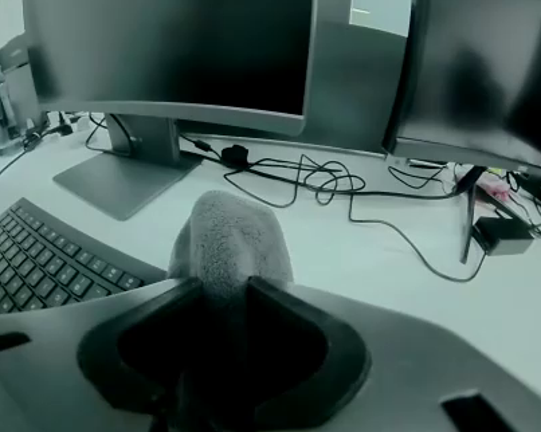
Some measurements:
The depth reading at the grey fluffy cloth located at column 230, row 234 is 12 cm.
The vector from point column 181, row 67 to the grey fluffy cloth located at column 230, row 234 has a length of 15 cm.
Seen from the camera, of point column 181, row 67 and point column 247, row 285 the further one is point column 181, row 67.
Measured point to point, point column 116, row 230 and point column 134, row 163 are 16 cm apart.
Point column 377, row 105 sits 36 cm from the camera.
